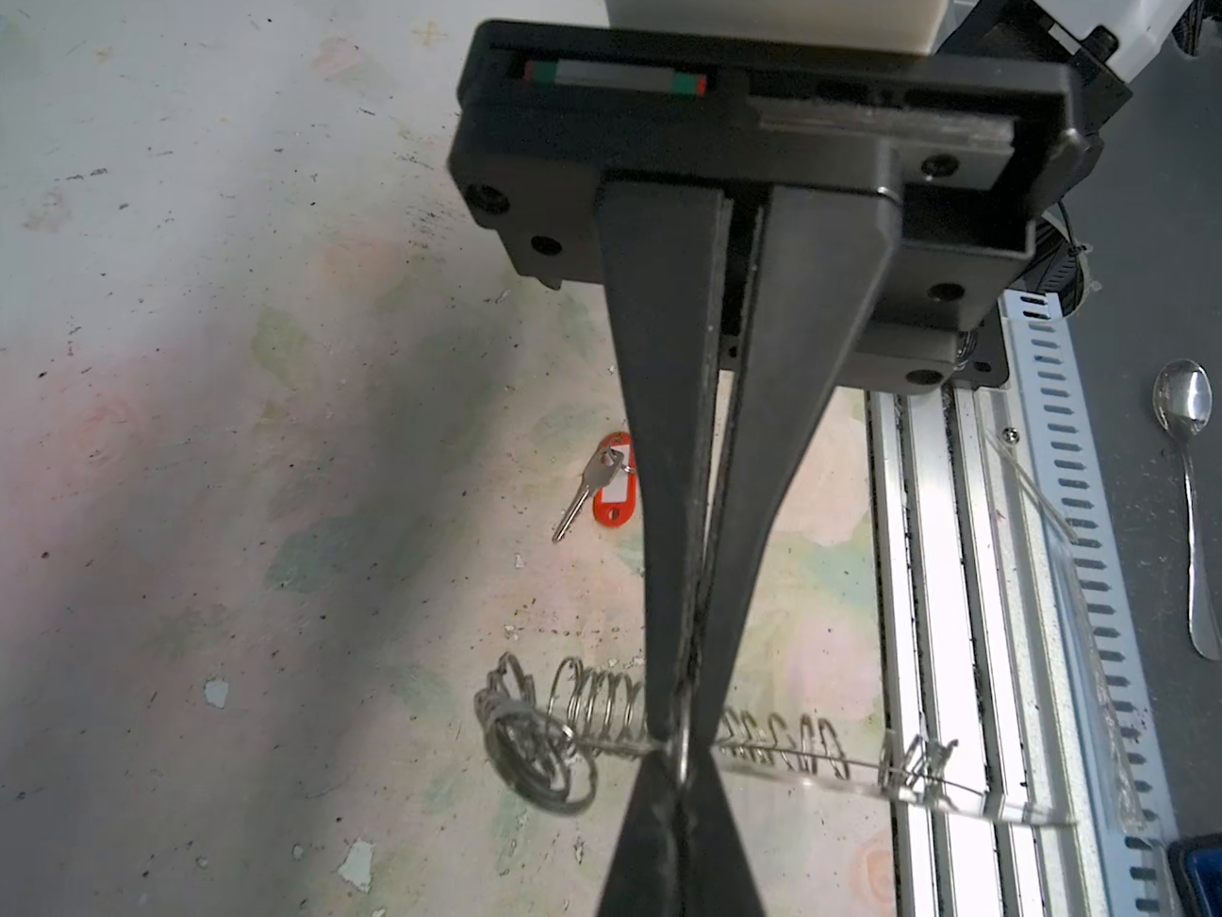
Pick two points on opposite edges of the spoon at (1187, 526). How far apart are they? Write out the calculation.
True size ≈ 15.5 cm
Endpoints: (1180, 359), (1193, 645)
Apparent size = √((1193 − 1180)² + (645 − 359)²) = 286 px
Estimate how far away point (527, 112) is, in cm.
10.3
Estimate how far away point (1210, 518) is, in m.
0.365
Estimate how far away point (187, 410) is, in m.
0.322
